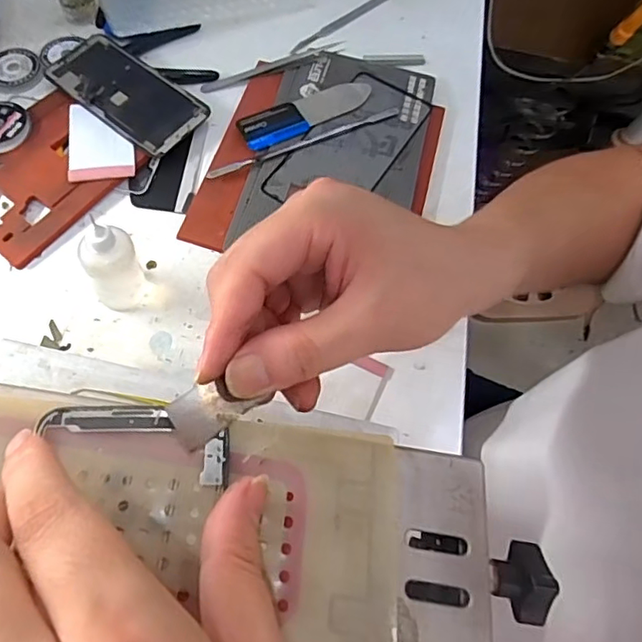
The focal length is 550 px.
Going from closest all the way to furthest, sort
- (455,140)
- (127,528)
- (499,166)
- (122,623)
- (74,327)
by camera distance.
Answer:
(122,623)
(127,528)
(74,327)
(455,140)
(499,166)

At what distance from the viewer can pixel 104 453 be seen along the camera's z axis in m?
0.194

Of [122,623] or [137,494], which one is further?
[137,494]

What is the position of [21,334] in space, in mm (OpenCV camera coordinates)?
(-206, 9, 358)

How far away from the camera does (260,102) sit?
1.474ft

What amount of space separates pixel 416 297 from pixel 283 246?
5.5 cm

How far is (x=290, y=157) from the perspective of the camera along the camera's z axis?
0.424 metres

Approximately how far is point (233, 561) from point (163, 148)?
0.329 metres

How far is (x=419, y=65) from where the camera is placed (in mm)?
489

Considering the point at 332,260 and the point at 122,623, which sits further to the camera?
the point at 332,260

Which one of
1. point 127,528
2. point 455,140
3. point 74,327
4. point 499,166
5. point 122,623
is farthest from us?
point 499,166

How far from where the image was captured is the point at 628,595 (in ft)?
0.850

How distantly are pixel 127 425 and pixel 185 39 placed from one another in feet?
1.281

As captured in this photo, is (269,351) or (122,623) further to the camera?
(269,351)

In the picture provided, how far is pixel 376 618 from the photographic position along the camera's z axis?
7.61 inches

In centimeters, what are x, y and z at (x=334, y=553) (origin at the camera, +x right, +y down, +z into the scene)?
(0.3, 7.7, 19.7)

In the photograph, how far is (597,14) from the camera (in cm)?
75.3

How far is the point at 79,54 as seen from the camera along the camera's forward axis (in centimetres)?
43.2

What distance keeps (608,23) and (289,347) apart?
0.810 metres

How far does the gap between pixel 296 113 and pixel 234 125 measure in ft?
0.171

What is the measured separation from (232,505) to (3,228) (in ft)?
1.010

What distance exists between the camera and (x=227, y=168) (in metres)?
0.411

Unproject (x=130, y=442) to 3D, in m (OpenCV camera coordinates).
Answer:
(-0.069, 0.043, 0.196)
